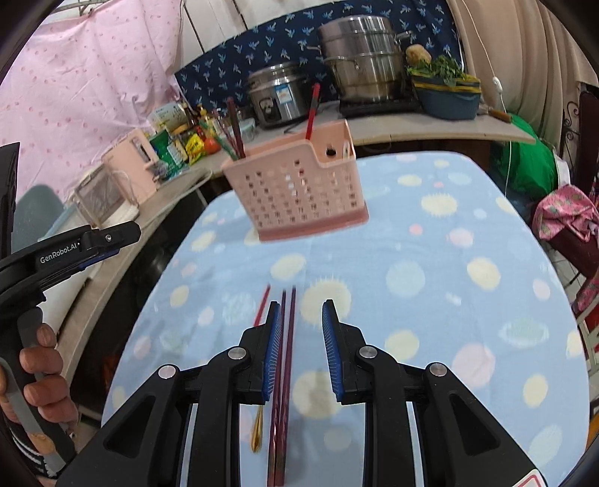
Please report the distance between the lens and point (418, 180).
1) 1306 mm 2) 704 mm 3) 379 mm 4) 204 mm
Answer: 3)
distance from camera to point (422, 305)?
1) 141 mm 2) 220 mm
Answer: 2)
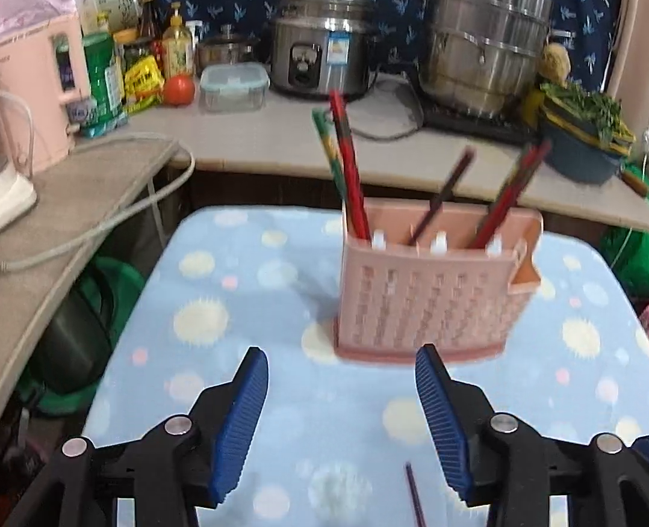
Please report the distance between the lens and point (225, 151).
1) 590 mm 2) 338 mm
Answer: 1)
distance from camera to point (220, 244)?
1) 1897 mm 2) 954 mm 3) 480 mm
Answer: 3)
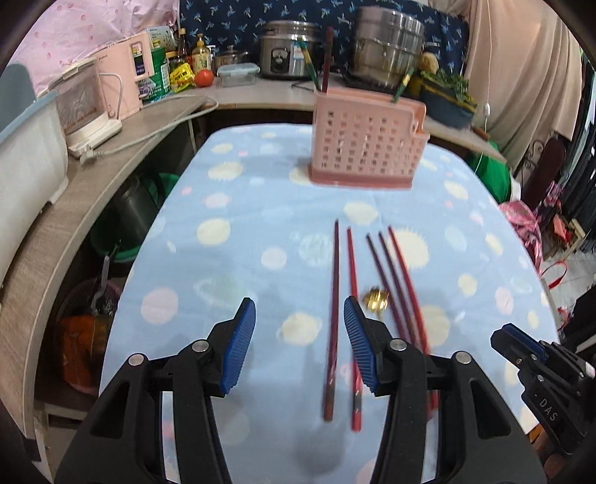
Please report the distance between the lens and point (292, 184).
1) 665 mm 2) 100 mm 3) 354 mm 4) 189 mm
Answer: 3)
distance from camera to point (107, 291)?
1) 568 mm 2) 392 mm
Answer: 2)
